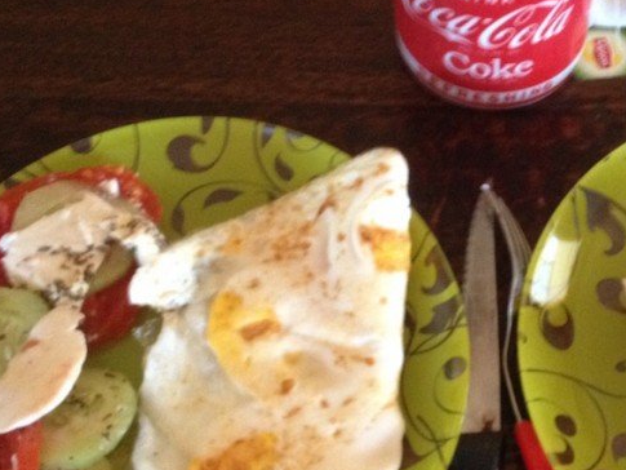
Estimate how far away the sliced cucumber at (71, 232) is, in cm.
47.7
